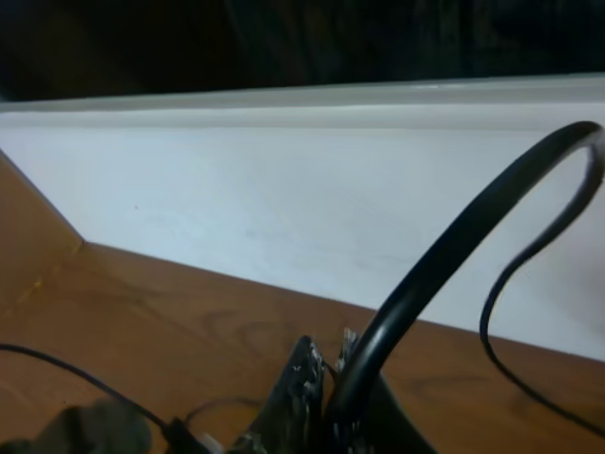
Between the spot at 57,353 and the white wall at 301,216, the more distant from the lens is the spot at 57,353.
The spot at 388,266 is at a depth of 58 cm.
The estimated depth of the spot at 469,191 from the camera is 42 cm.
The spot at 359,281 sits 65 cm from the camera.
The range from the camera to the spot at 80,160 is 79 cm.
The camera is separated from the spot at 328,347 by 8 cm.
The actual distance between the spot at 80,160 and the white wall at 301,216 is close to 47 cm.
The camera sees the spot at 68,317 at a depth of 93 cm.
